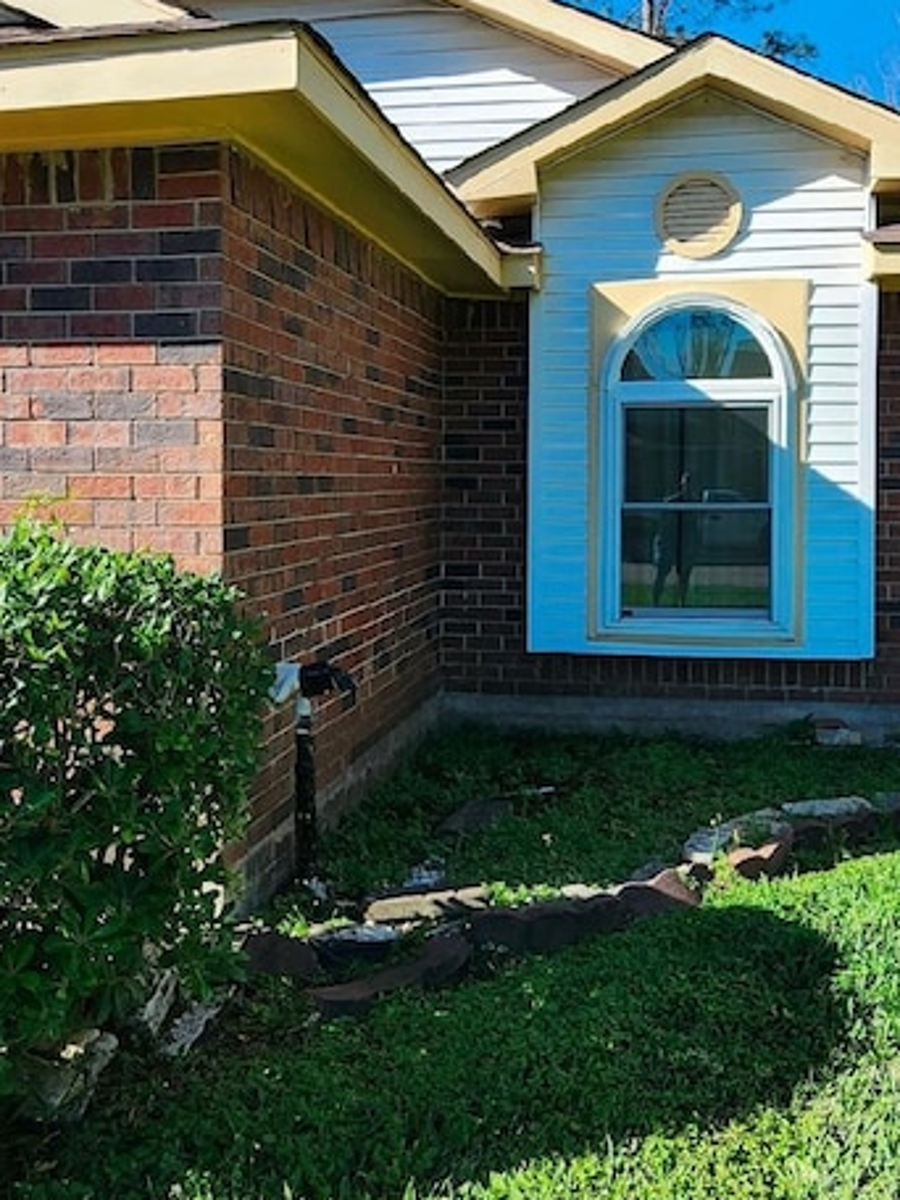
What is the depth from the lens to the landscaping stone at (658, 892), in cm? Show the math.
Edge pixels: (617, 899), (697, 886)
True span across the view ~ 29.0 cm
Span in pixels = sqrt((697 - 617)**2 + (899 - 886)**2) = 81 px
Focal length ~ 1080 px
Distance from the camera = focal length * true span / span in pixels = 1080 * 29.0 / 81 = 386.7 cm
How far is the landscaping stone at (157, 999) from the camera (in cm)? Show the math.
Edge pixels: (172, 969), (142, 1034)
True span across the view ~ 19.6 cm
Span in pixels = sqrt((172 - 142)**2 + (1034 - 969)**2) = 72 px
Distance from the camera = focal length * true span / span in pixels = 1080 * 19.6 / 72 = 294.0 cm
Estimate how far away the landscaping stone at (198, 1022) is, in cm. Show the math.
Edge pixels: (222, 993), (165, 1057)
True span across the view ~ 23.6 cm
Span in pixels = sqrt((222 - 165)**2 + (1057 - 993)**2) = 86 px
Distance from the camera = focal length * true span / span in pixels = 1080 * 23.6 / 86 = 296.4 cm
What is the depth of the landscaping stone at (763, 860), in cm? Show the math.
Edge pixels: (729, 867), (792, 853)
True span across the view ~ 25.6 cm
Span in pixels = sqrt((792 - 729)**2 + (867 - 853)**2) = 65 px
Distance from the camera = focal length * true span / span in pixels = 1080 * 25.6 / 65 = 425.4 cm
